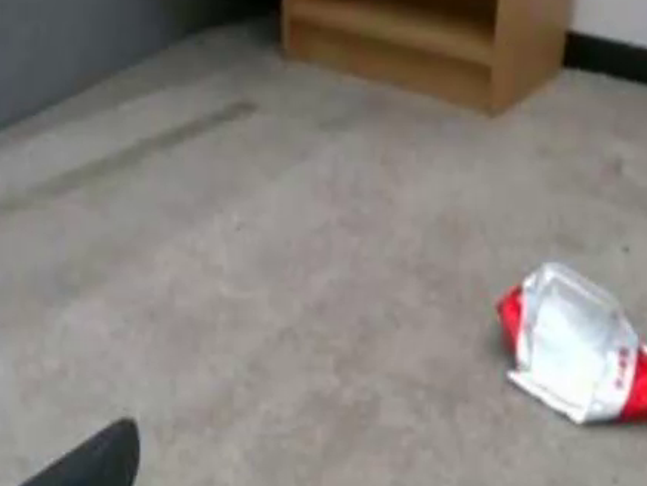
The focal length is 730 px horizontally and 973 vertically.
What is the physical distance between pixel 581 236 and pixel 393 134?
31.5 cm

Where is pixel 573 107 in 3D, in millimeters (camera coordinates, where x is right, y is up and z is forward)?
(396, 159, 1146)

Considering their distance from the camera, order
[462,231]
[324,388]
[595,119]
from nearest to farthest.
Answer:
[324,388]
[462,231]
[595,119]

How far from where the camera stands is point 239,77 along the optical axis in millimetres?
1203

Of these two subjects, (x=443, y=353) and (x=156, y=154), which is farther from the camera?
(x=156, y=154)

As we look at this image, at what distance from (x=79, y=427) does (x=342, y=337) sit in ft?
0.71

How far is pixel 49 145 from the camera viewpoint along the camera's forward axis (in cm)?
94.1

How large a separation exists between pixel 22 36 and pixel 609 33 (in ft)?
3.07

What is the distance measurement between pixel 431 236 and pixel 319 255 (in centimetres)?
12.8

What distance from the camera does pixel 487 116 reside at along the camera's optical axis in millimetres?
1093

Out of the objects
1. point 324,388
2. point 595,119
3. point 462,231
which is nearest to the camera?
point 324,388

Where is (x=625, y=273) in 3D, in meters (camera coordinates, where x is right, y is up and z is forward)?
(0.307, -0.023, 0.722)

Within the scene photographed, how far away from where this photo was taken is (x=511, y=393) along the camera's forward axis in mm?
561

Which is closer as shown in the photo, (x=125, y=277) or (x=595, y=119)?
(x=125, y=277)

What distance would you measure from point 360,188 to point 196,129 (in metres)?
0.26

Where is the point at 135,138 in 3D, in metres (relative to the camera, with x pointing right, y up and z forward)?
(-0.239, 0.098, 0.971)

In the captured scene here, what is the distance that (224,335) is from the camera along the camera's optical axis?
61.6cm

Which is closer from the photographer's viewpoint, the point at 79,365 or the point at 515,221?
the point at 79,365

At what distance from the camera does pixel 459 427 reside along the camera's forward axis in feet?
1.73

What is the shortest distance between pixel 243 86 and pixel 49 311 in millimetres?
581

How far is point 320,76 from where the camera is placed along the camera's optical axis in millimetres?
1223

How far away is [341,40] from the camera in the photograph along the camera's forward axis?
4.050 ft

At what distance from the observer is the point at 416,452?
0.50 meters
